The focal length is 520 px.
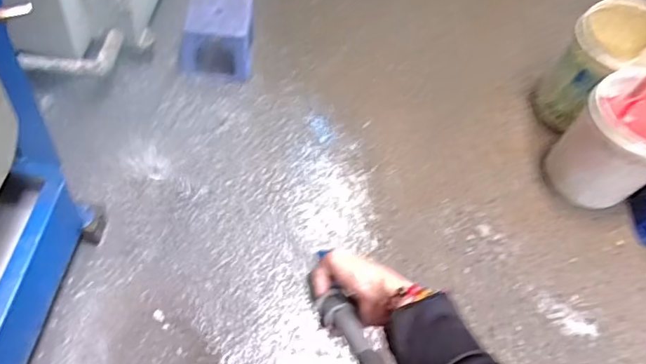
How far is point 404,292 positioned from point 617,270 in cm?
153.6

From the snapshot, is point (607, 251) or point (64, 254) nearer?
point (64, 254)

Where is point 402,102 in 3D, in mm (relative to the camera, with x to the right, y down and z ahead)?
(295, -302, 2111)

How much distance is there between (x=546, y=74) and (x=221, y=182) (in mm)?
1274

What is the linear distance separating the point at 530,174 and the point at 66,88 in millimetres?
1597

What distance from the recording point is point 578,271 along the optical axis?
5.583 feet

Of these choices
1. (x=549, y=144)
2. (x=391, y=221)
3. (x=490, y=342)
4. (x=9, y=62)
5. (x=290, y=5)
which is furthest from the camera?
(x=290, y=5)

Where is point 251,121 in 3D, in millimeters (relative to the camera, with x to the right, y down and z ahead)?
(-261, -210, 1822)

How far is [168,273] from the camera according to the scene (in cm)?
145.6

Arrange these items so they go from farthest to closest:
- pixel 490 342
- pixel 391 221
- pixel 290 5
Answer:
pixel 290 5 → pixel 391 221 → pixel 490 342

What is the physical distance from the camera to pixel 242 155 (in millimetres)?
1731

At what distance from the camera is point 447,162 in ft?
6.153

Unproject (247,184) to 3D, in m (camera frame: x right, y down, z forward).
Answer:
(-0.254, 0.009, 1.667)

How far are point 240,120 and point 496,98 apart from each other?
944 mm

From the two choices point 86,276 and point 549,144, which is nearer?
point 86,276

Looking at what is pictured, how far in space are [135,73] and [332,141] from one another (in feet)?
2.510

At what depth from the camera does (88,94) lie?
1766 millimetres

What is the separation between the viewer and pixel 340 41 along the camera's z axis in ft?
7.169

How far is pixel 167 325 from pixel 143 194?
17.34 inches

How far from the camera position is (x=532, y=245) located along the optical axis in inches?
66.89

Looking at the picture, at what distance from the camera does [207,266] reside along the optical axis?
148.3cm

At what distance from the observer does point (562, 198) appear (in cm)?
185.7

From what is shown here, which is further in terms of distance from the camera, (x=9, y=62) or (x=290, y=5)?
(x=290, y=5)
